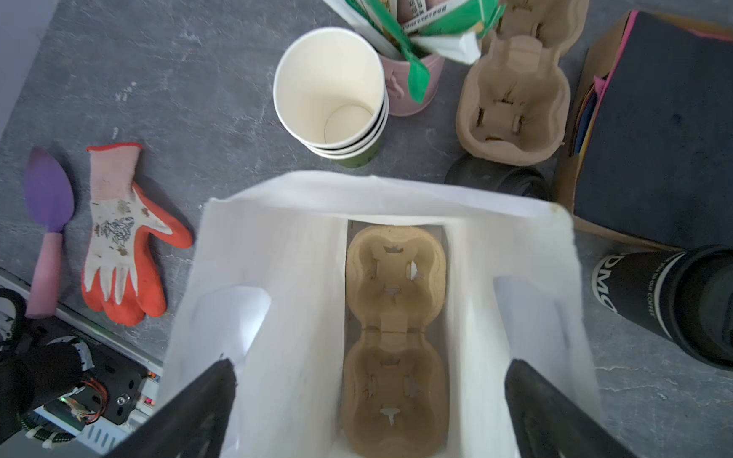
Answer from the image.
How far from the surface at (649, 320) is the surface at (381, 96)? 29.6 centimetres.
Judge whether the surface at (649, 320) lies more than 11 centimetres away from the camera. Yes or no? Yes.
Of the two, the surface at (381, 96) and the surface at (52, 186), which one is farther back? The surface at (52, 186).
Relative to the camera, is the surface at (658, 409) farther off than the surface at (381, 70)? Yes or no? Yes.
